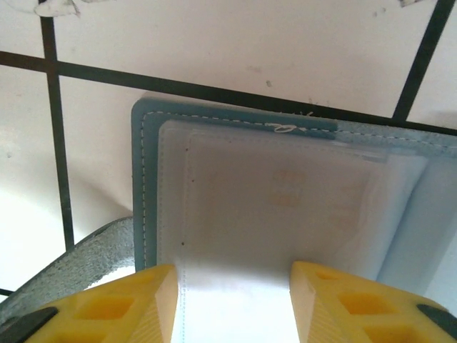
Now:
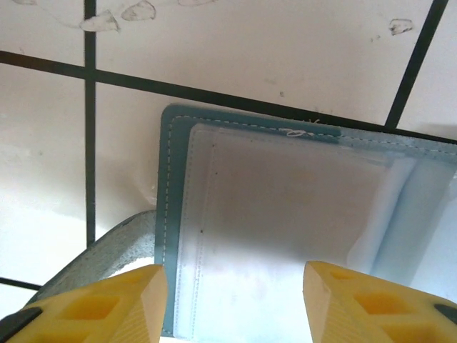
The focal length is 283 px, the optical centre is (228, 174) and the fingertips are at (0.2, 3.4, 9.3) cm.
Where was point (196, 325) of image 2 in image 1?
[186, 338]
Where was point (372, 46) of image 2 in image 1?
[377, 21]
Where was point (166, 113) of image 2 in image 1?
[136, 109]
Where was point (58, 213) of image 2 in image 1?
[33, 218]
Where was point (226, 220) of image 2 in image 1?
[208, 230]
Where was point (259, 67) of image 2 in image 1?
[241, 52]
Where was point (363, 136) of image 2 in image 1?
[364, 130]
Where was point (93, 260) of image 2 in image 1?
[65, 271]
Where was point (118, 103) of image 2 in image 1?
[85, 99]
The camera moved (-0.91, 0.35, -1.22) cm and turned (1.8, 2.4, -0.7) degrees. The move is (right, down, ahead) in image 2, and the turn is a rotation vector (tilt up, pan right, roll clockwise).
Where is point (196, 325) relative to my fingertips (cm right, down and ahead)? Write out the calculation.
Same point in image 1: (186, 338)
Lens distortion: small
Without the rotation = (186, 338) rotated by (-1.8, -2.4, 0.7) degrees = (171, 351)
Parallax in y = 351 − 325 = 26 px
Pixels from centre = 351 − 174 = 177 px
Depth = (focal length × move down − pixels from centre × move ahead) ÷ parallax = (283 × 0.35 − 177 × (-1.22)) ÷ 26 = (99.05 − (-215.94)) ÷ 26 = 314.99 ÷ 26 = 12.1 cm
Right of the camera = (x − centre x) × depth ÷ focal length = (196 − 228) × 12.1 ÷ 283 = -1.4 cm
Down from the camera = (y − centre y) × depth ÷ focal length = (325 − 174) × 12.1 ÷ 283 = 6.5 cm
Offset = (right, down, depth) − fingertips = (-1.4, 6.5, 12.1) − (0.2, 3.4, 9.3) = (-1.6, 3.1, 2.8) cm
Between the fingers? no
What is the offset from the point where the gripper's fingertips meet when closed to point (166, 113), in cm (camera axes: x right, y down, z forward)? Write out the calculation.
Same point in image 1: (136, 109)
Lens distortion: small
Without the rotation = (136, 109) rotated by (-1.8, -2.4, 0.7) degrees = (124, 116)
Parallax in x = 124 − 166 = -42 px
Pixels from centre = 124 − 228 = -104 px
Depth = (focal length × move right − pixels from centre × move ahead) ÷ parallax = (283 × (-0.91) − (-104) × (-1.22)) ÷ (-42) = (-257.53 − 126.88) ÷ (-42) = -384.41 ÷ (-42) = 9.2 cm
Right of the camera = (x − centre x) × depth ÷ focal length = (166 − 228) × 9.2 ÷ 283 = -2.0 cm
Down from the camera = (y − centre y) × depth ÷ focal length = (113 − 174) × 9.2 ÷ 283 = -2.0 cm
Offset = (right, down, depth) − fingertips = (-2.0, -2.0, 9.2) − (0.2, 3.4, 9.3) = (-2.2, -5.4, -0.1) cm
Between the fingers? no
